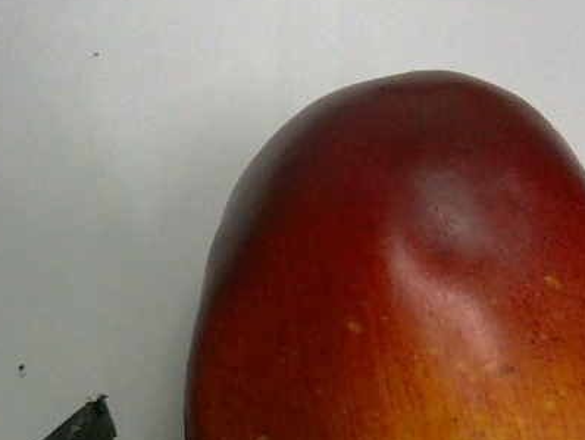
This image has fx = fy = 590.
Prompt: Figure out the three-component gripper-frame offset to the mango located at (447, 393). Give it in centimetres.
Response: 0.6 cm right, 2.9 cm up, 2.9 cm back

